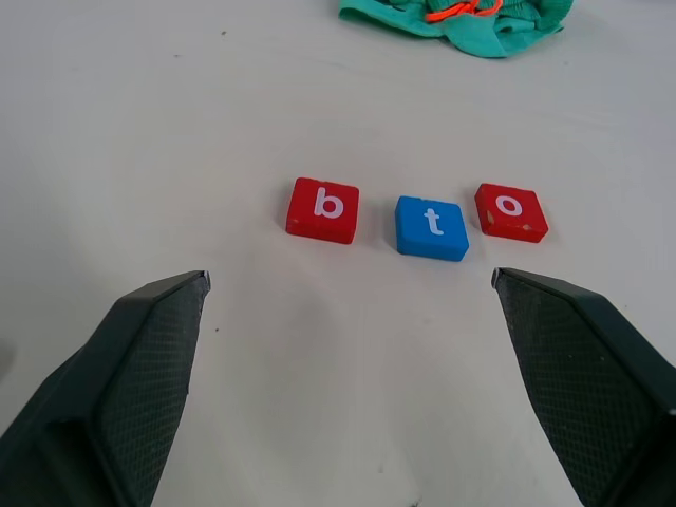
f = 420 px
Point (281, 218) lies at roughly 20.6 cm from the camera.
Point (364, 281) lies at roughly 18.4 cm from the camera.
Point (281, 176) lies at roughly 22.7 cm from the camera.
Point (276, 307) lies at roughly 17.0 cm from the camera.
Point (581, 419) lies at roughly 7.0 cm from the camera.
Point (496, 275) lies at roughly 10.3 cm from the camera.
